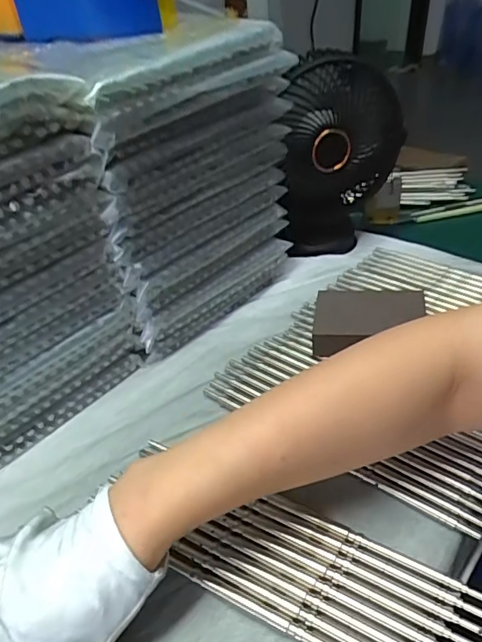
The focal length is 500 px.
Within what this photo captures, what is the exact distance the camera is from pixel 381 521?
1.009 ft

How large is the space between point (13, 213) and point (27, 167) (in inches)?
1.21

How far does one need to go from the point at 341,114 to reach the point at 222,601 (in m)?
0.476

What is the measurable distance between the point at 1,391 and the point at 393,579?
0.989 feet

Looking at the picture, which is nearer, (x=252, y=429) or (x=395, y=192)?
(x=252, y=429)

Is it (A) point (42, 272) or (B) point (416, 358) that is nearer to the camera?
(B) point (416, 358)

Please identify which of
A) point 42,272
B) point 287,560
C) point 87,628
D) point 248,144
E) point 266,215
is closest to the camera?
point 87,628

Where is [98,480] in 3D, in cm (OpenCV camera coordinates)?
(-10.6, 12.0, 36.9)

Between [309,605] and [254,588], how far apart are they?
0.035 meters

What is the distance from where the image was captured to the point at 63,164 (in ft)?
1.205

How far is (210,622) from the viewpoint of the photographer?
0.269 metres

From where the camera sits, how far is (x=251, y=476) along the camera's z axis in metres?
0.255

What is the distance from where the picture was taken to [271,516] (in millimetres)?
316

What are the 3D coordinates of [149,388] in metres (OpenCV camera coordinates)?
(-0.080, 0.062, 0.447)

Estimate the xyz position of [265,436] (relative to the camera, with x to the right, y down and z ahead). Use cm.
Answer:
(1.3, 6.2, 26.0)

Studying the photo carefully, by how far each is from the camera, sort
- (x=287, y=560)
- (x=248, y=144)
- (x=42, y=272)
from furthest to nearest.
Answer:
(x=248, y=144) → (x=42, y=272) → (x=287, y=560)

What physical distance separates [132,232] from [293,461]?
9.20 inches

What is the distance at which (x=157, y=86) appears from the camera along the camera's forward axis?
377 millimetres

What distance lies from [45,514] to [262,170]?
34.4 centimetres

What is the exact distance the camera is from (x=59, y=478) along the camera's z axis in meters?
0.376

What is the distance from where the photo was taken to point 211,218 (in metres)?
0.463

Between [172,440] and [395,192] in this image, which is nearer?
[172,440]

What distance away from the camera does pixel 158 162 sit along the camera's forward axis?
0.405 meters
